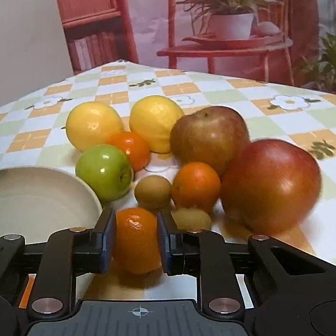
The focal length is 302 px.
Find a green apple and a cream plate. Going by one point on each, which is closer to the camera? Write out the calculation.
Green apple: pixel (104, 172), depth: about 22.6 cm
Cream plate: pixel (16, 199), depth: about 24.9 cm
Comparison: 22.6 < 24.9
Closer: green apple
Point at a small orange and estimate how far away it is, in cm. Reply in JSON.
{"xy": [135, 239], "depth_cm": 13.4}
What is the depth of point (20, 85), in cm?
126.9
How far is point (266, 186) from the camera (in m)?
0.159
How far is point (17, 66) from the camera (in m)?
1.225
